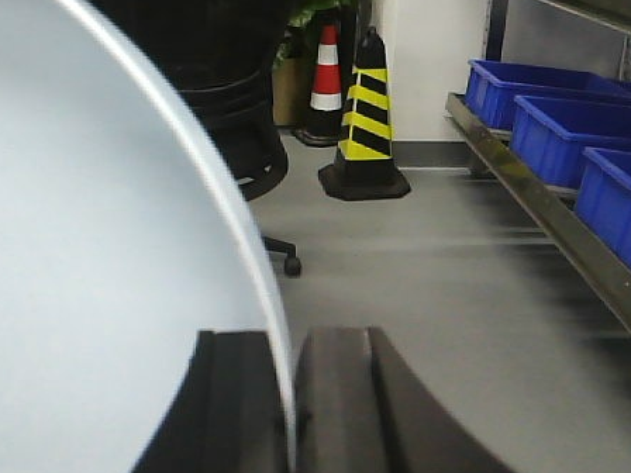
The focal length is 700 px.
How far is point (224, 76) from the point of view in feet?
5.584

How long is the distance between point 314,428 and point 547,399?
1.696 meters

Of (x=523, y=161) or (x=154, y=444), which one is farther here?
(x=523, y=161)

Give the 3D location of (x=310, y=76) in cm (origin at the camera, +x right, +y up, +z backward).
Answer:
(-2.2, 79.8, -344.2)

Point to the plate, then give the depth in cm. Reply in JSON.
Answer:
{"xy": [2, 268], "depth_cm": 14.3}

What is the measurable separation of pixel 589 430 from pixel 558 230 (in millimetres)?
455

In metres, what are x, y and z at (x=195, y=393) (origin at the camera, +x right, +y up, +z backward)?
(-0.016, -0.021, -0.093)

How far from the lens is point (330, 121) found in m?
3.298

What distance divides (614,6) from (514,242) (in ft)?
3.435

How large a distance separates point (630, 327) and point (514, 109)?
42.49 inches

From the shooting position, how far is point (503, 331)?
1903mm

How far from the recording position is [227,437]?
8.6 centimetres

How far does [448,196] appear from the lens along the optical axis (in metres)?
2.713

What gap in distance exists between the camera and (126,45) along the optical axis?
0.388 feet

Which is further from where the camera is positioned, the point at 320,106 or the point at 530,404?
the point at 320,106

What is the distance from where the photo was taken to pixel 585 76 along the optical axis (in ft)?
8.507

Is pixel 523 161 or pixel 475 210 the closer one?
pixel 523 161

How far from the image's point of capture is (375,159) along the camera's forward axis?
105.80 inches
